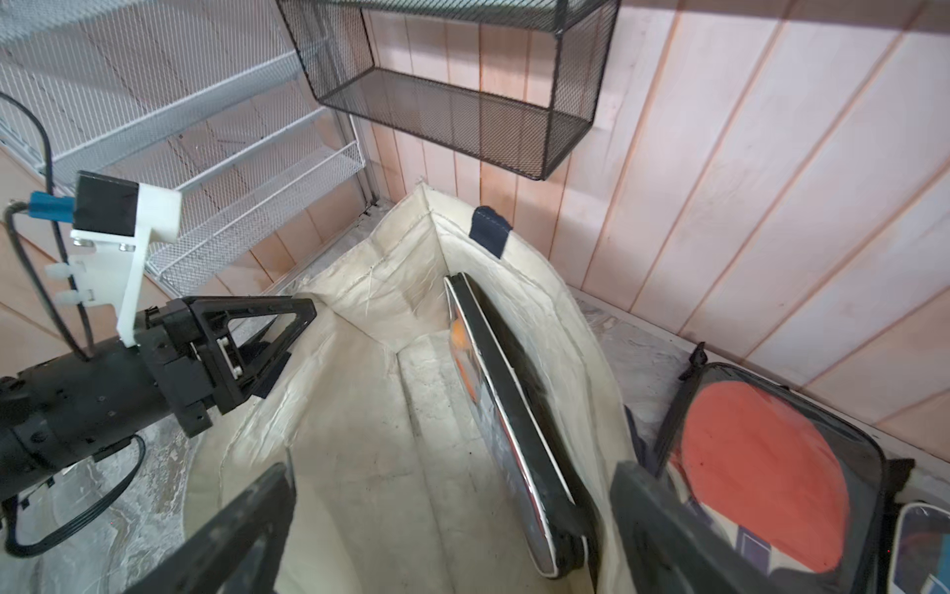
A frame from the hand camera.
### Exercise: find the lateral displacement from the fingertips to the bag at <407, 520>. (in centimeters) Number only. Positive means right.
-5

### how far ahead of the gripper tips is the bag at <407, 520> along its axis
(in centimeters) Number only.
15

